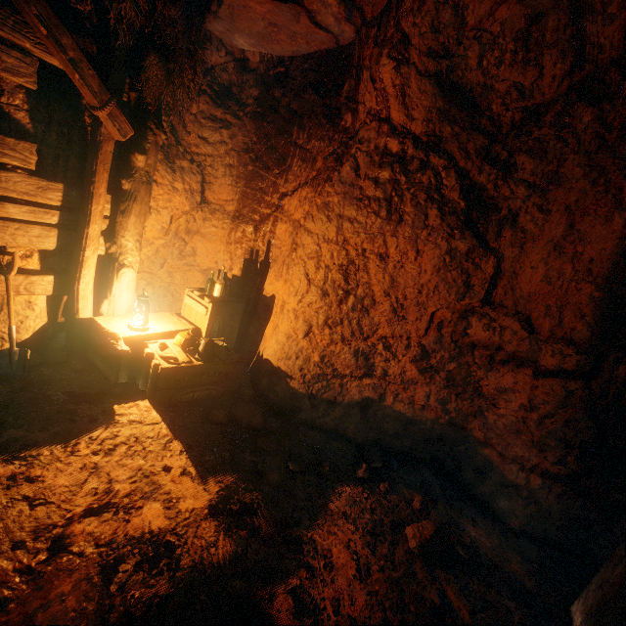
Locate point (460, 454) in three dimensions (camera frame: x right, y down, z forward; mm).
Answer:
(1814, 1742, 3857)

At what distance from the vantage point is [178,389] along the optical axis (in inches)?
141

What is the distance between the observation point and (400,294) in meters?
3.68

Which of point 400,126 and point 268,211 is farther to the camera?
point 268,211

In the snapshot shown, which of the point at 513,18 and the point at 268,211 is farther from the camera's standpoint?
the point at 268,211

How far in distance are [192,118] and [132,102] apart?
4.44 ft

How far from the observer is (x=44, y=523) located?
2094mm

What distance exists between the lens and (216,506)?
248 cm

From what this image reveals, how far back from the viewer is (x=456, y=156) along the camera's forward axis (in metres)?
3.10

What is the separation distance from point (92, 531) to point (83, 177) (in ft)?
11.6

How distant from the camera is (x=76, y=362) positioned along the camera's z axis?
3652 millimetres

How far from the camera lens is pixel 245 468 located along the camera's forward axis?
3008 mm

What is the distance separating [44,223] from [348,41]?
4.03 metres

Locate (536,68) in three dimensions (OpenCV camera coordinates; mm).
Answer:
(1915, -2091, 2682)

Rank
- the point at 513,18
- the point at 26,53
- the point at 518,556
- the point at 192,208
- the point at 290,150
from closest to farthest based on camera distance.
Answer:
the point at 513,18
the point at 26,53
the point at 518,556
the point at 290,150
the point at 192,208

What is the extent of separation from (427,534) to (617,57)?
409 centimetres

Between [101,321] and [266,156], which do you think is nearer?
[101,321]

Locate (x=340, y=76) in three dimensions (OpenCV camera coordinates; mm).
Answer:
(350, -2967, 3932)

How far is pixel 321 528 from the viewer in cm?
284

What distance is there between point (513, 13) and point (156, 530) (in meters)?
4.84

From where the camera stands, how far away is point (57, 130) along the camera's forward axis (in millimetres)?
3303

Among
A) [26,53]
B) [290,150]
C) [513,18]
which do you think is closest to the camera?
[513,18]

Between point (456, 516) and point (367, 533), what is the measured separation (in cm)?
121
